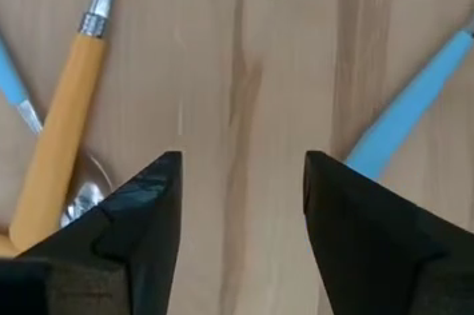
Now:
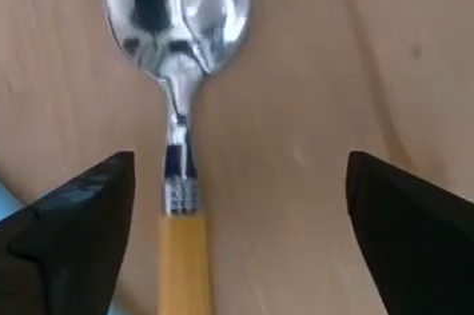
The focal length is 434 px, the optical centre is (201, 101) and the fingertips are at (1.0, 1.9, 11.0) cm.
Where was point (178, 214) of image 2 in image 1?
[88, 33]
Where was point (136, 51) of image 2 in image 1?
out of view
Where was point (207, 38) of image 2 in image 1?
out of view
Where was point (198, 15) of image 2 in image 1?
out of view
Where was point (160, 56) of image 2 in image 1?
out of view
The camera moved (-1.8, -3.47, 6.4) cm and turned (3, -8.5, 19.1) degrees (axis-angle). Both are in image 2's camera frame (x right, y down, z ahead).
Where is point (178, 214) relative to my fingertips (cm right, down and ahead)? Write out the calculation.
In image 1: (88, 33)
Lens distortion: small
With the camera's turn undone = (88, 33) rotated by (-3, 8.5, -19.1) degrees = (142, 86)
Shift in y = 86 - 214 = -128 px
Pixels from centre = 86 - 101 = -15 px
Depth = (focal length * move down - pixels from centre * move ahead) / shift = (434 * (-3.47) - (-15) * 6.4) / (-128) = (-1505.98 - (-96)) / (-128) = -1409.98 / (-128) = 11.0 cm
Right of the camera = (x - centre x) * depth / focal length = (178 - 201) * 11.0 / 434 = -0.6 cm
Down from the camera = (y - centre y) * depth / focal length = (214 - 101) * 11.0 / 434 = 2.9 cm
Offset = (right, down, depth) - fingertips = (-0.6, 2.9, 11.0) - (1.0, 1.9, 11.0) = (-1.6, 1.0, 0.0) cm
Between the fingers? yes
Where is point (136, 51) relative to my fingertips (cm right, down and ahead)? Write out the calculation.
In image 1: out of view, so can't triangulate
Depth by eye: about 11.9 cm
Right of the camera = (x - centre x) * depth / focal length = (136 - 201) * 11.9 / 434 = -1.8 cm
Down from the camera = (y - centre y) * depth / focal length = (51 - 101) * 11.9 / 434 = -1.4 cm
Offset = (right, down, depth) - fingertips = (-1.8, -1.4, 11.9) - (1.0, 1.9, 11.0) = (-2.8, -3.3, 0.9) cm
Between the fingers? no
